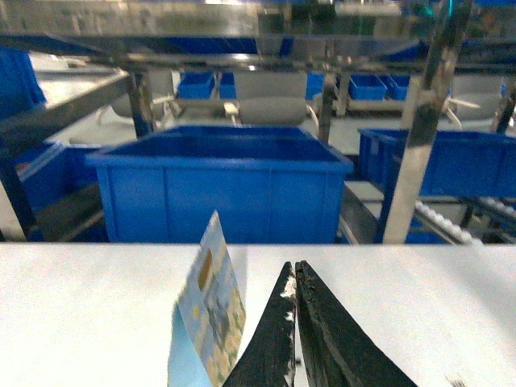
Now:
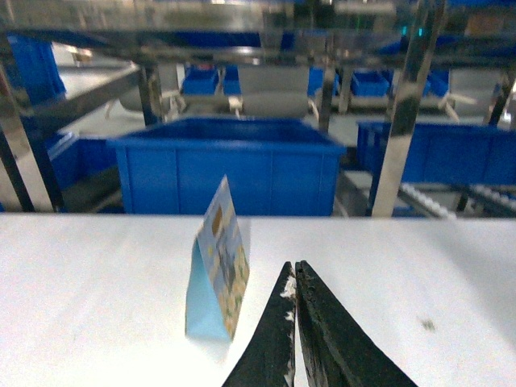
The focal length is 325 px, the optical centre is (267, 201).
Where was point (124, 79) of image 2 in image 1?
[112, 86]
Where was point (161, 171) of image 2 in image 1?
[147, 192]
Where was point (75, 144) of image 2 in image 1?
[62, 155]
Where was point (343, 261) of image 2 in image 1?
[354, 299]
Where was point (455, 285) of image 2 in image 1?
[484, 330]
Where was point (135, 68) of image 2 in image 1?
[124, 74]
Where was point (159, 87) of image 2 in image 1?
[149, 93]
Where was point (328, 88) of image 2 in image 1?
[329, 93]
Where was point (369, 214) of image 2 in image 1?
[381, 241]
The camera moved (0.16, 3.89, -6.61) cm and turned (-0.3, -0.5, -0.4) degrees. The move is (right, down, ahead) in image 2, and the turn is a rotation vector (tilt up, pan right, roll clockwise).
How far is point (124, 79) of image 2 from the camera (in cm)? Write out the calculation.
Match in image 1: (112, 86)
Lens distortion: small
With the camera's turn undone = (112, 86) rotated by (0.3, 0.5, 0.4) degrees = (116, 83)
Parallax in x = 116 - 124 = -8 px, too small to triangulate
Estimated depth ≈ 100.1 cm
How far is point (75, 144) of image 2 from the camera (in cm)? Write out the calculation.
Match in image 1: (62, 155)
Lens distortion: small
With the camera's turn undone = (62, 155) rotated by (0.3, 0.5, 0.4) degrees = (66, 152)
Parallax in x = 66 - 75 = -9 px, too small to triangulate
Estimated depth ≈ 134.1 cm
